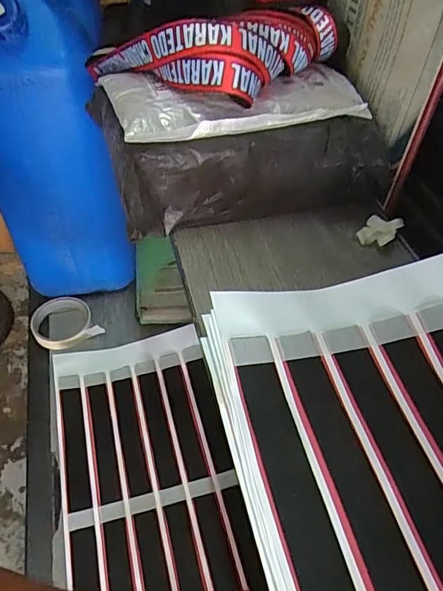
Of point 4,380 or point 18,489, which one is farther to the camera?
point 4,380

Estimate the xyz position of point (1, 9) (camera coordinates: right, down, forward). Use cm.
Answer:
(-21.0, -27.3, 45.0)

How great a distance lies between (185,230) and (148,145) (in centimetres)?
9.5

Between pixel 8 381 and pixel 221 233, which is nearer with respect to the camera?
pixel 221 233

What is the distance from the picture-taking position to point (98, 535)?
0.527m

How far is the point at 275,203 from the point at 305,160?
5.2cm

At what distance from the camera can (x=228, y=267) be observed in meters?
0.397

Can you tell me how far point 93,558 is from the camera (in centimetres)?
51.7

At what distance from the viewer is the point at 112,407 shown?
2.117 feet

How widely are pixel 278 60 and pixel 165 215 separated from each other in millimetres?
153

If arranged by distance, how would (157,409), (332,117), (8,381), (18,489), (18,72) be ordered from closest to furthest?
(332,117)
(18,72)
(157,409)
(18,489)
(8,381)

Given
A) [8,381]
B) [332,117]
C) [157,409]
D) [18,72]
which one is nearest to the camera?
[332,117]

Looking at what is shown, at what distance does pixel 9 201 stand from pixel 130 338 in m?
0.269

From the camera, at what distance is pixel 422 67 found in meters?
0.384

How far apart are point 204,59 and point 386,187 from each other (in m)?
0.211

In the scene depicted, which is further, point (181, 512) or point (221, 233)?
point (181, 512)

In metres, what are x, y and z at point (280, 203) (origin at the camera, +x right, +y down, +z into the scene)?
(0.056, -0.086, 0.443)

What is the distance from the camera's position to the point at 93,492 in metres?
0.542

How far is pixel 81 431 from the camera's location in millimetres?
624

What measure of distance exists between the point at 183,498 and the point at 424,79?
0.492m

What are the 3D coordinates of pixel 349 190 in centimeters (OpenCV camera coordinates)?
(12.4, -10.2, 45.7)

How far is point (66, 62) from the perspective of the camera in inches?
19.51

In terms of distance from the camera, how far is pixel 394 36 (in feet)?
1.350
